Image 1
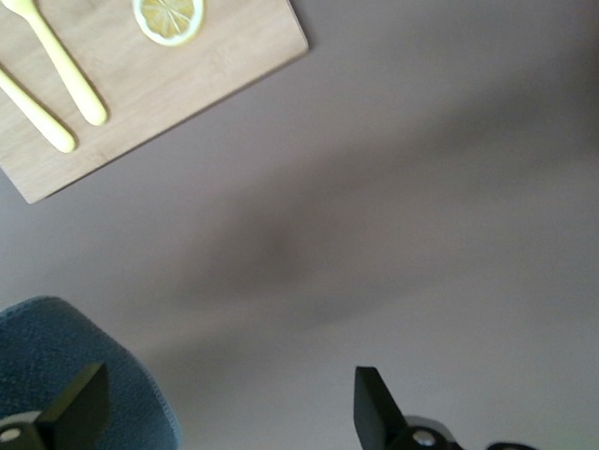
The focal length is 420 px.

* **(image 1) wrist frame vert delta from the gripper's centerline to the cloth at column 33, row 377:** 4 millimetres down.
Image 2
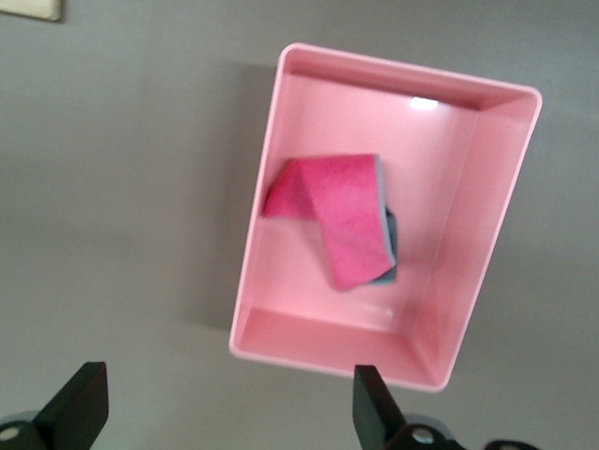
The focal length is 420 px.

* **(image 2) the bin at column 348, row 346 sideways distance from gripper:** 117 millimetres to the right.
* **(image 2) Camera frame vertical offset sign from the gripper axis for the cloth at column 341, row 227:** Up.
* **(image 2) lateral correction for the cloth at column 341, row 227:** 100 millimetres to the right.
